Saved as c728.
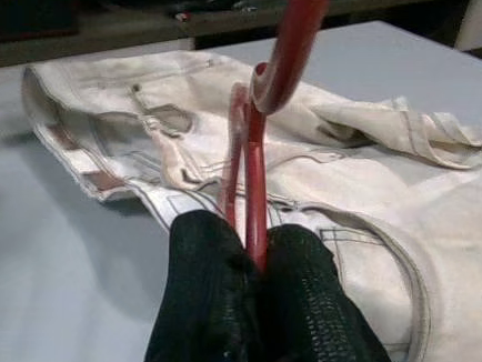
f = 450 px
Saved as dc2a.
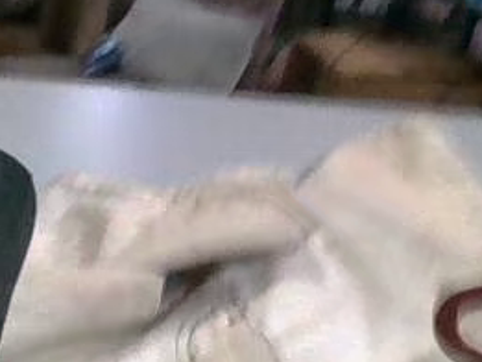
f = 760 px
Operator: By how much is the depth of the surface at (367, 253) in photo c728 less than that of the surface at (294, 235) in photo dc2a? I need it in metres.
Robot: 0.144 m
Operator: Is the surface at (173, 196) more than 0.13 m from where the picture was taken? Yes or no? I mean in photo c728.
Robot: yes
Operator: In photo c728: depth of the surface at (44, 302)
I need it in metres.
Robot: 0.297 m
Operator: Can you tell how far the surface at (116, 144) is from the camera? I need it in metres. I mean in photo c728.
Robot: 0.441 m
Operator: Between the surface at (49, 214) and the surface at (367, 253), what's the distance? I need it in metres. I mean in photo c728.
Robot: 0.260 m
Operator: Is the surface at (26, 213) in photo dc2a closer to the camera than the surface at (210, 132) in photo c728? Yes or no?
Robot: yes
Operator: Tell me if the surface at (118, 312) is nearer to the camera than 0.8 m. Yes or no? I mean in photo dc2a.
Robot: yes
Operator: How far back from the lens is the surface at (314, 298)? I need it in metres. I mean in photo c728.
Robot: 0.068 m
